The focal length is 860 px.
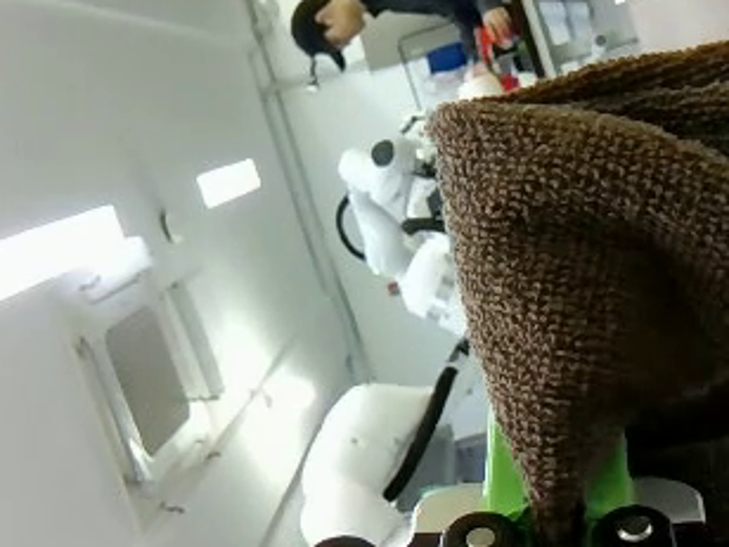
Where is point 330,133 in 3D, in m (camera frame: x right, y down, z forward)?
(-0.248, -0.994, 6.120)

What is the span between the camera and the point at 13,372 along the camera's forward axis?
248.3cm

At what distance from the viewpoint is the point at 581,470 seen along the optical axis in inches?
4.29

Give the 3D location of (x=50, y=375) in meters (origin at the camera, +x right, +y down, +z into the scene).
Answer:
(-1.010, 0.343, 2.666)

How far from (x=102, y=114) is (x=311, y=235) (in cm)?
257.6

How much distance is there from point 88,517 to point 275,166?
3.449 meters

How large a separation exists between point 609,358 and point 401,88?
20.088 ft

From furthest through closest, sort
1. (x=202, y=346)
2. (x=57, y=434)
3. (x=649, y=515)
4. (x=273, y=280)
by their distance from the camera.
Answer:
(x=273, y=280), (x=202, y=346), (x=57, y=434), (x=649, y=515)

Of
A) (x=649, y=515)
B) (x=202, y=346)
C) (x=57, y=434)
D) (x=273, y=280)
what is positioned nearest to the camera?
(x=649, y=515)

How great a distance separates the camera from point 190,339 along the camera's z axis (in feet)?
12.134

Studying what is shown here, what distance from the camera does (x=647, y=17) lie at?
0.977 meters

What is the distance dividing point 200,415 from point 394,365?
264.2 centimetres

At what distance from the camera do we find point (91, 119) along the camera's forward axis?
3390 mm

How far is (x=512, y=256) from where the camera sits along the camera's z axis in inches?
4.32

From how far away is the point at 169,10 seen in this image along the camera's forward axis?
4.622 m

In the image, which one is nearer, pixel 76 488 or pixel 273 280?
pixel 76 488

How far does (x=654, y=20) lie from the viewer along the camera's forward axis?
3.094ft

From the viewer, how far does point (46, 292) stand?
2778 mm

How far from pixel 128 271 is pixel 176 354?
1.371ft

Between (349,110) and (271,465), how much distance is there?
9.502 ft

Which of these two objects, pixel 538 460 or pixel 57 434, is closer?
pixel 538 460

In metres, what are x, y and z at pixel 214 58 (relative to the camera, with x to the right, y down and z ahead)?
(-0.927, -1.305, 5.117)
